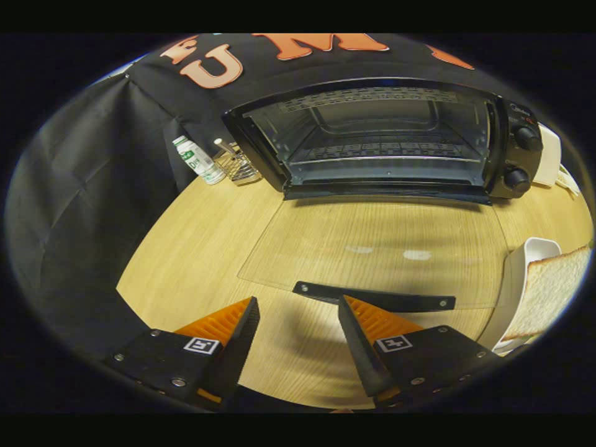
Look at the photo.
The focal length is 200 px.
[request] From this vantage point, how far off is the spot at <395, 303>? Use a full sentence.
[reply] The spot at <395, 303> lies at roughly 15.4 cm from the camera.
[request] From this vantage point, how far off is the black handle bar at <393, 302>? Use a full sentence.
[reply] The black handle bar at <393, 302> lies at roughly 15.5 cm from the camera.
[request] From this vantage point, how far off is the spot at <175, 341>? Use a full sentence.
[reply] The spot at <175, 341> lies at roughly 6.3 cm from the camera.
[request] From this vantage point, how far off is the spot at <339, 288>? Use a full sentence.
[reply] The spot at <339, 288> lies at roughly 18.8 cm from the camera.
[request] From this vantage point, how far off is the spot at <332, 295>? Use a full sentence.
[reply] The spot at <332, 295> lies at roughly 18.5 cm from the camera.
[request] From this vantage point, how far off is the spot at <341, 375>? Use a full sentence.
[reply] The spot at <341, 375> lies at roughly 12.7 cm from the camera.
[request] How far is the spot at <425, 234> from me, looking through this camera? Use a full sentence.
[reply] The spot at <425, 234> appears at a camera distance of 18.1 cm.
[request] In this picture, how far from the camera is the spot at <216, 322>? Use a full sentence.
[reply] The spot at <216, 322> lies at roughly 9.7 cm from the camera.
